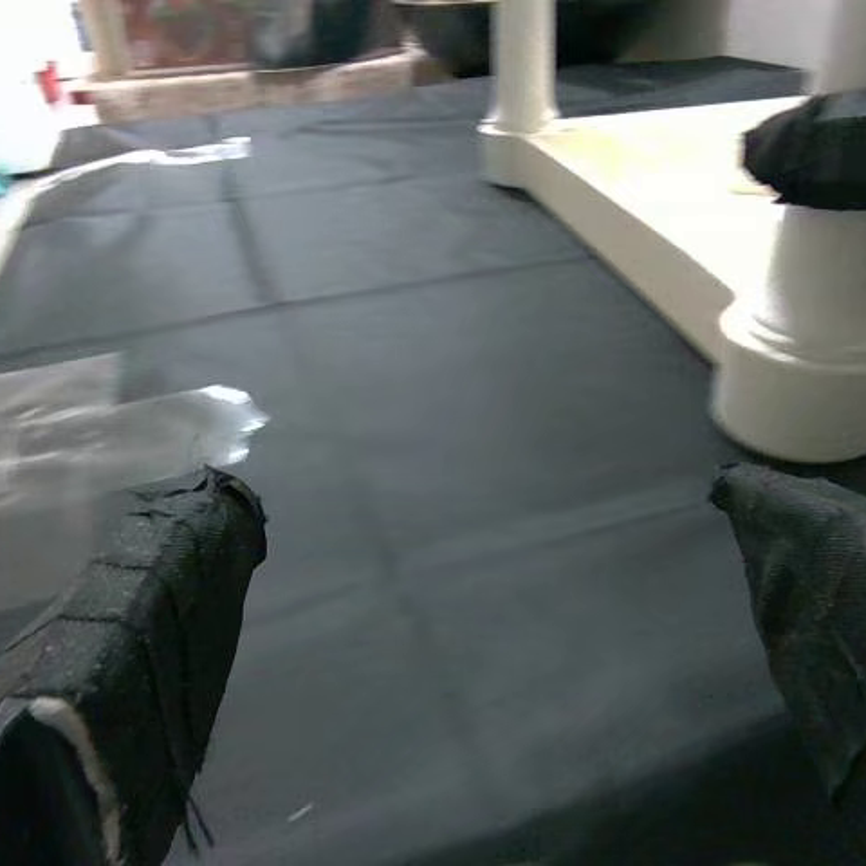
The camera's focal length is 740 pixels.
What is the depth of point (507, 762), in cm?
15.4
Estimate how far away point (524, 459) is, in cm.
24.1
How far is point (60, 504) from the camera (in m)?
0.23
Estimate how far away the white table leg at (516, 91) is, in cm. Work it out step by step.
Physical size ≈ 3.9 cm
Opposite edges: (495, 89), (554, 95)
Size in the image = √((554 − 495)² + (95 − 89)²) = 59 px
Distance = focal length × physical size / size in the image = 740 × 3.9 / 59 = 48.9 cm
